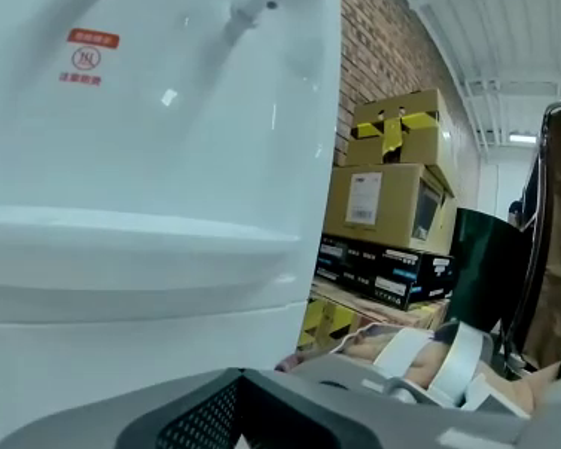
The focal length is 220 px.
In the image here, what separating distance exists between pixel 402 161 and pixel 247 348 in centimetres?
64.2

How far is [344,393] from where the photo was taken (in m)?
0.075

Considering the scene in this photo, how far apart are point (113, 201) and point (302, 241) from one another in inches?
5.71

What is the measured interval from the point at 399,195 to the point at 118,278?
65.2 centimetres

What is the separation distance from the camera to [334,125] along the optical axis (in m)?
0.202

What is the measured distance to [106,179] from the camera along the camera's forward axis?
114 millimetres

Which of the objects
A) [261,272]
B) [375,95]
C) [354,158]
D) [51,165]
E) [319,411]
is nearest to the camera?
[319,411]

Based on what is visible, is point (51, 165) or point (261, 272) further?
point (261, 272)

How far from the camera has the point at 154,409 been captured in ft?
0.169

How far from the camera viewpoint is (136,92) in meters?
0.122

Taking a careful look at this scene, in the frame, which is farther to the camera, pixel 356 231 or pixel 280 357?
pixel 356 231

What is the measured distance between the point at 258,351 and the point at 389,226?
21.65 inches

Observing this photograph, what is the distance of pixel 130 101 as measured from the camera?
0.120m

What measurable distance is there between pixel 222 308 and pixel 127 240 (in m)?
0.089

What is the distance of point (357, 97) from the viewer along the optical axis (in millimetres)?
934

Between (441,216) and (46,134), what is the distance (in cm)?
95.2

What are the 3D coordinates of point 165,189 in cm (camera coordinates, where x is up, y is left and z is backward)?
(2.6, 7.6, -14.0)

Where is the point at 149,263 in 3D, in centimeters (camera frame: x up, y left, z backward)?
(-1.6, 5.7, -8.6)

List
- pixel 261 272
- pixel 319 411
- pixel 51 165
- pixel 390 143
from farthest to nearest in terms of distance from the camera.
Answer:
pixel 390 143 > pixel 261 272 > pixel 51 165 > pixel 319 411

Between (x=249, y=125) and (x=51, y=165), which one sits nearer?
(x=51, y=165)

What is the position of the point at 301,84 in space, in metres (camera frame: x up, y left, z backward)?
(0.129, -0.022, -0.197)

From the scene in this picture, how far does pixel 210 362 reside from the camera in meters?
0.140

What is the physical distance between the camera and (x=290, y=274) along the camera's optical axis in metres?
0.184
